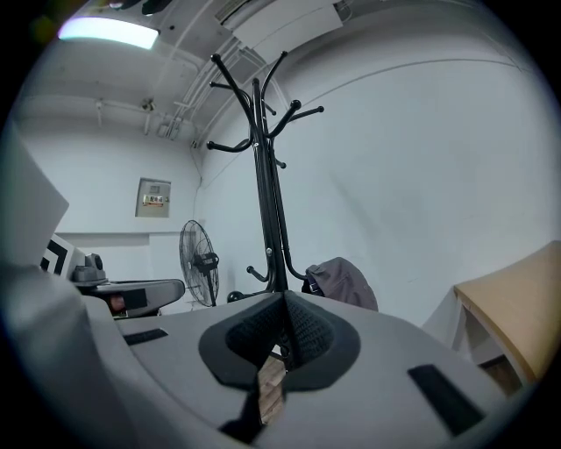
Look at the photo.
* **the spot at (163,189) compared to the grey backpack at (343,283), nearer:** the grey backpack at (343,283)
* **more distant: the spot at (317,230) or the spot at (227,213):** the spot at (227,213)
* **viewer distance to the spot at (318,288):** 25.1cm
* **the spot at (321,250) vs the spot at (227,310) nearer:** the spot at (227,310)
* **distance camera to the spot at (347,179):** 72.1cm
